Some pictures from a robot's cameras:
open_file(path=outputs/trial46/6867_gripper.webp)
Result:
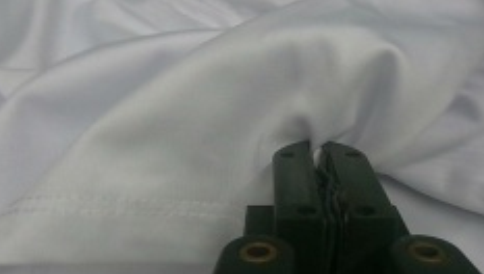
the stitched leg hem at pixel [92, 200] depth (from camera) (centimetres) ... 9.5
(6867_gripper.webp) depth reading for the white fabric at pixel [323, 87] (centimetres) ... 10.2
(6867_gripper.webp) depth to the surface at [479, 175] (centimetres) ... 11.0
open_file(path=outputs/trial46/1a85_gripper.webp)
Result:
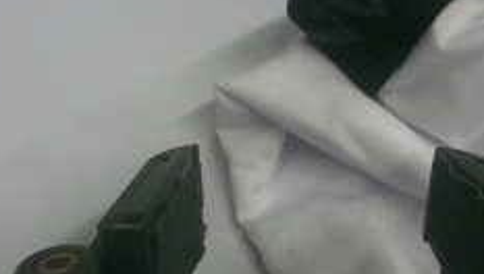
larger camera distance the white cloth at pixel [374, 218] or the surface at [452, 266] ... white cloth at pixel [374, 218]
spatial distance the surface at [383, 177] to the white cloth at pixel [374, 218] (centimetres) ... 1.2
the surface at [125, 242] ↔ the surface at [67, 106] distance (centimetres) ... 8.4
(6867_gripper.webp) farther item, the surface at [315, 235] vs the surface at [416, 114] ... surface at [416, 114]
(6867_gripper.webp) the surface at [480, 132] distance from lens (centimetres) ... 11.7
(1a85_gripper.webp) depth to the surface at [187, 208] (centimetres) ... 8.8
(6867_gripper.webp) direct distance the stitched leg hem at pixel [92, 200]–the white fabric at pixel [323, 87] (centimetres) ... 5.5
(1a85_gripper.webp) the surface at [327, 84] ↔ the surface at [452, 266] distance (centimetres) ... 5.7
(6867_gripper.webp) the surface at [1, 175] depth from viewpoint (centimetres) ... 13.1
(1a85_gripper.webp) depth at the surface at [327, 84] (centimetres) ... 12.1
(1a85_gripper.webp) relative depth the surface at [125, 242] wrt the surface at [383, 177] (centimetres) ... -4.1
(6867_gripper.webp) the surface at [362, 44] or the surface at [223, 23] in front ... surface at [362, 44]
